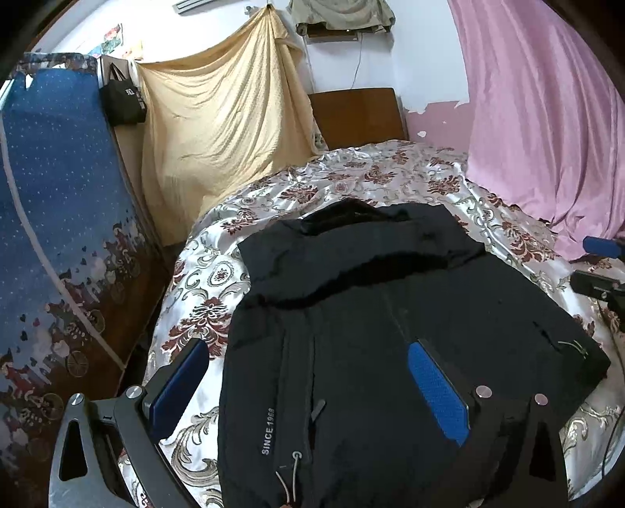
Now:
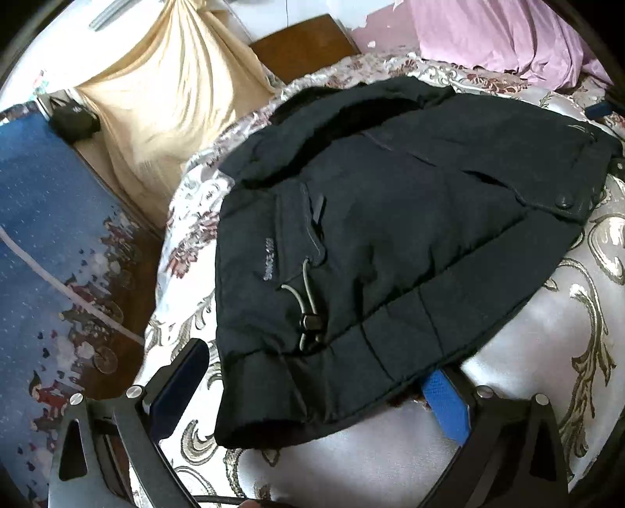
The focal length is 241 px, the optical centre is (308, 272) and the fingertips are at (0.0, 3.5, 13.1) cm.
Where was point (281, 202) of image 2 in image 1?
[288, 356]
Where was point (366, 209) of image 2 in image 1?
[351, 448]
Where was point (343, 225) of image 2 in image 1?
[331, 451]
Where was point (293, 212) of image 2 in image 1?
[296, 384]
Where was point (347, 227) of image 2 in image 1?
[335, 457]
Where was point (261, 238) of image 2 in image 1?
[264, 405]
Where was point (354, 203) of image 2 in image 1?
[345, 438]
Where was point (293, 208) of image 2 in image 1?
[297, 379]
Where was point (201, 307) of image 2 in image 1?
[200, 423]
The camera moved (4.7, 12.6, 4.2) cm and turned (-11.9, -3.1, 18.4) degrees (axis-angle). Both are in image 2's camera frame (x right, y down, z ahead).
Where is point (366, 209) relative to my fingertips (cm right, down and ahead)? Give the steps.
Match in image 1: (351, 448)
Lens distortion: too large to triangulate
Depth by eye ≈ 14.1 cm
Right of the camera ≈ 3.5 cm
Down from the camera ≈ -3.9 cm
Offset = (right, down, depth) - fingertips = (3.5, -3.9, 14.1) - (0.0, 3.5, 13.1) = (3.5, -7.4, 1.0) cm
If I closed now, would that point be between the fingertips? no
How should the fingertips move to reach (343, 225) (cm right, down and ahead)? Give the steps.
Match in image 1: (331, 451)
Lens distortion: too large to triangulate
Depth by eye ≈ 14.1 cm
Right of the camera = (x - centre x) × depth / focal length = (343 - 308) × 14.1 / 241 = 2.0 cm
Down from the camera = (y - centre y) × depth / focal length = (225 - 272) × 14.1 / 241 = -2.7 cm
Offset = (right, down, depth) - fingertips = (2.0, -2.7, 14.1) - (0.0, 3.5, 13.1) = (2.0, -6.2, 1.0) cm
If I closed now, would that point be between the fingertips? no
